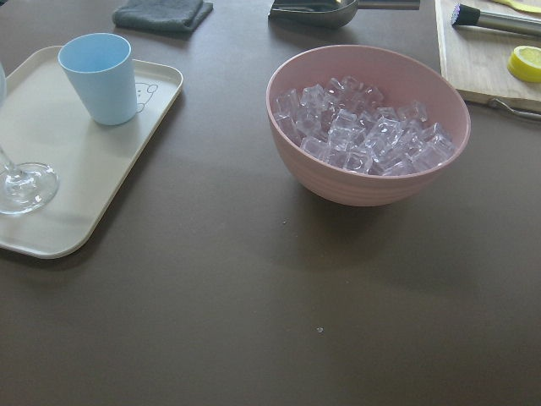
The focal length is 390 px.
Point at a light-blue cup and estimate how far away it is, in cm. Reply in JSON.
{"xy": [96, 63], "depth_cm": 46.4}
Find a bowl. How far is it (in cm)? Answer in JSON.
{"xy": [402, 78], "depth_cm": 44.7}
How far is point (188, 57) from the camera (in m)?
0.58
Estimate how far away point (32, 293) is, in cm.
35.3
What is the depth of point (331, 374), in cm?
32.6
